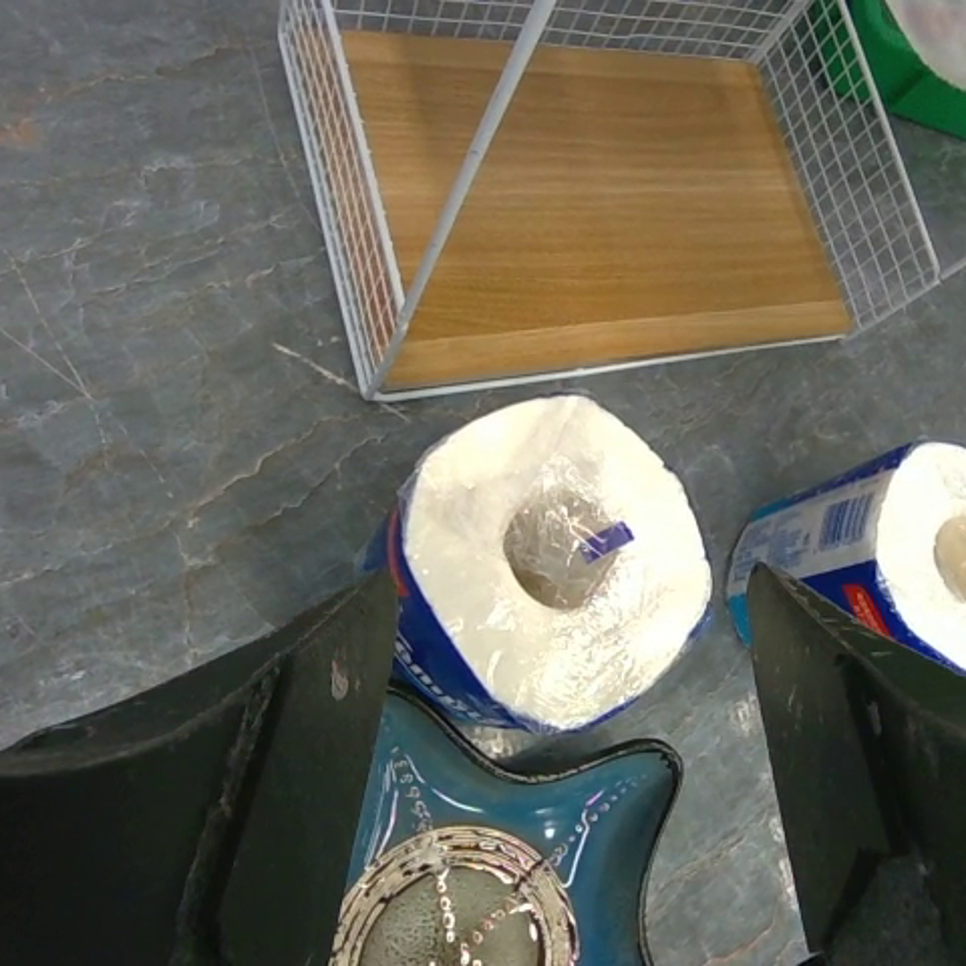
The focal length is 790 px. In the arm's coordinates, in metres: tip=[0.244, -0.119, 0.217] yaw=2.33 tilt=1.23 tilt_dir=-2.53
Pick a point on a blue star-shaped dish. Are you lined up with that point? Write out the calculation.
Blue star-shaped dish: pixel (582, 826)
Spot straight below the gripper: (450, 644)
Error right in the picture ≈ 0.083 m
Error up in the picture ≈ -0.062 m
Picture right, in the arm's axes = (cos(yaw), sin(yaw)) = (cos(2.33), sin(2.33)) = (-0.688, 0.725)
Picture up, in the arm's axes = (-sin(yaw), cos(yaw)) = (-0.725, -0.688)
Move = error right * picture right + error up * picture up = 0.083 * (-0.688, 0.725) + (-0.062) * (-0.725, -0.688) = (-0.012, 0.103) m
Target = tip + move = (0.244, -0.119) + (-0.012, 0.103) = (0.232, -0.016) m
Length of the move = sqrt((-0.012)^2 + 0.103^2) = 0.104 m
Lined up (within 0.02 m)? 0.104 >= 0.02, so no
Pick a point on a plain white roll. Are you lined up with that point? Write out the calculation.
Plain white roll: pixel (524, 481)
Spot straight below the gripper: (450, 644)
Error right in the picture ≈ 0.022 m
Error up in the picture ≈ 0.052 m
Picture right, in the arm's axes = (cos(yaw), sin(yaw)) = (cos(2.33), sin(2.33)) = (-0.688, 0.725)
Picture up, in the arm's axes = (-sin(yaw), cos(yaw)) = (-0.725, -0.688)
Move = error right * picture right + error up * picture up = 0.022 * (-0.688, 0.725) + 0.052 * (-0.725, -0.688) = (-0.053, -0.020) m
Target = tip + move = (0.244, -0.119) + (-0.053, -0.020) = (0.191, -0.139) m
Length of the move = sqrt((-0.053)^2 + (-0.020)^2) = 0.057 m
Lined up (within 0.02 m)? 0.057 >= 0.02, so no
